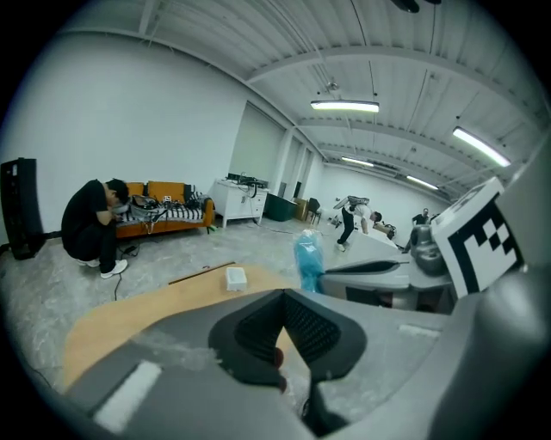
Q: Find the depth of point (342,138). Tell me briefly.
A: It's roughly 10.6 ft from the lens.
Q: Let me check the distance from point (332,120) to the orange sofa at (165,188). Tell me briefly.
A: roughly 11.8 ft
Q: How far is it from point (324,207) over to point (377,180)? Tell me briefly.
A: They're about 8.2 ft apart.
Q: Does the camera see point (324,207) at a greater distance than the orange sofa at (165,188)? Return a boolean.
A: true
Q: Given point (377,180) and point (193,186), return the one farther from the camera. Tell me briefly.
A: Point (377,180) is the farther one.
Q: Find the depth of point (399,226). Tell me briefly.
A: Around 13.1 ft.
